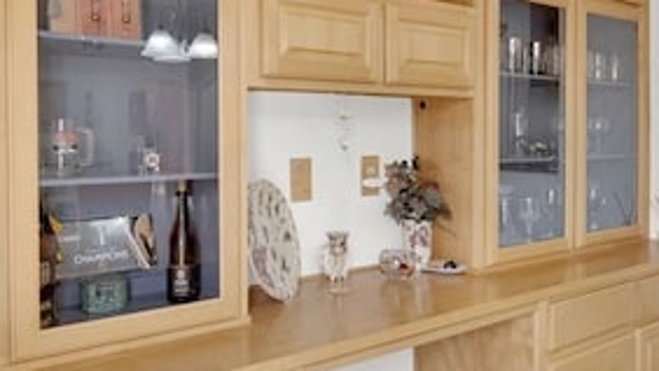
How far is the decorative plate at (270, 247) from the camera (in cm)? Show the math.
Edge pixels: (269, 180), (274, 300)
Physical span: about 36.6 cm
Span in the image = sqrt((274 - 269)^2 + (300 - 180)^2) = 120 px
Focal length: about 630 px
Distance from the camera = focal length * physical span / span in the image = 630 * 36.6 / 120 = 192.2 cm
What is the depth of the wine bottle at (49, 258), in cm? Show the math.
Edge pixels: (44, 204), (44, 328)
Physical span: about 28.2 cm
Span in the image = 328 - 204 = 124 px
Distance from the camera = focal length * physical span / span in the image = 630 * 28.2 / 124 = 143.3 cm
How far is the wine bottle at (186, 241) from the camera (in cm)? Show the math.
Edge pixels: (185, 180), (184, 303)
Physical span: about 32.6 cm
Span in the image = sqrt((185 - 184)^2 + (303 - 180)^2) = 123 px
Distance from the camera = focal length * physical span / span in the image = 630 * 32.6 / 123 = 167.0 cm
